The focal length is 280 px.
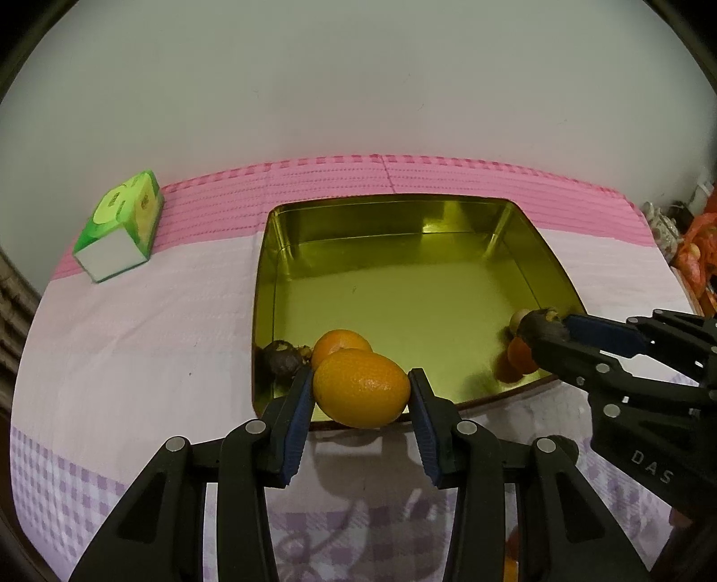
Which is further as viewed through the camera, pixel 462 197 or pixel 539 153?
pixel 539 153

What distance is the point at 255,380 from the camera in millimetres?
134

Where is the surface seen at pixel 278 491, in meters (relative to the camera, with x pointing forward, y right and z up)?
(0.140, -0.051, -0.120)

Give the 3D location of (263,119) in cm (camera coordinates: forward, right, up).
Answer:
(30.0, -13.2, 25.1)

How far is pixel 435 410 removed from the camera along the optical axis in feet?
0.289

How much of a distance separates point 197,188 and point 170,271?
0.162 m

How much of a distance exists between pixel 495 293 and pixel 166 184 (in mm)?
488

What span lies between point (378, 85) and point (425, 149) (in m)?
0.124

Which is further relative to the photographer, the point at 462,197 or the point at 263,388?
the point at 462,197

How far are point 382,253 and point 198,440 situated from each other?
0.221 metres

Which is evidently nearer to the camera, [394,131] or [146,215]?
[146,215]

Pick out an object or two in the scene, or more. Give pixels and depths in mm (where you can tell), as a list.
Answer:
- gold tin [403,251]: 256 mm
- green tissue box [119,233]

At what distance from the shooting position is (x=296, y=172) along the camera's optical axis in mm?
335

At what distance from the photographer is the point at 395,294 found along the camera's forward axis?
22.8 centimetres

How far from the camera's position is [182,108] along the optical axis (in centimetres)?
25.1

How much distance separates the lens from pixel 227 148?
12.70 inches

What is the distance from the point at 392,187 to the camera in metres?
0.321

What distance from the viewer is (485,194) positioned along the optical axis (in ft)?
1.069
